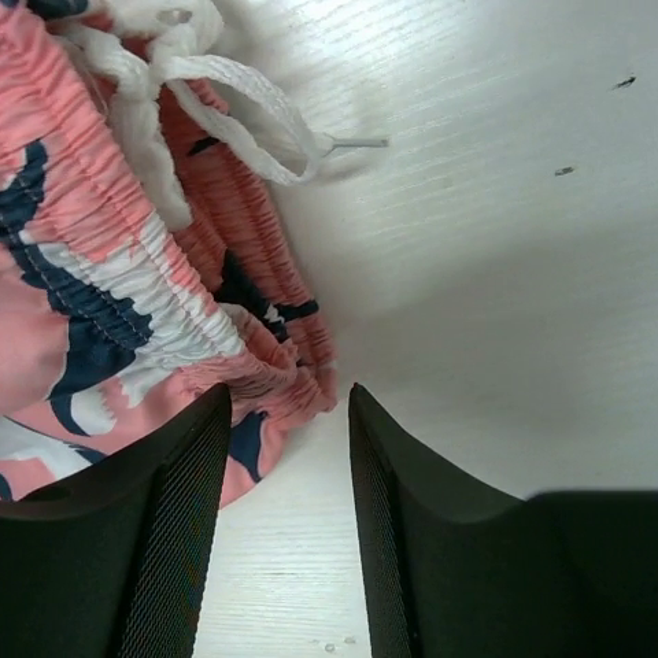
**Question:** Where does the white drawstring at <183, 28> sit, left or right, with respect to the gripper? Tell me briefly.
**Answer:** Looks like left.

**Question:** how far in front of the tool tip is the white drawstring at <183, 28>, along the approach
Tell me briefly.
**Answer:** About 5.3 cm, forward only.

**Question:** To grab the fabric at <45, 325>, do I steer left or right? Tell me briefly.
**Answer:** Going by the photo, left.

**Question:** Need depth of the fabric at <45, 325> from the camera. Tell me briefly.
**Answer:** Looks like 13.3 cm.

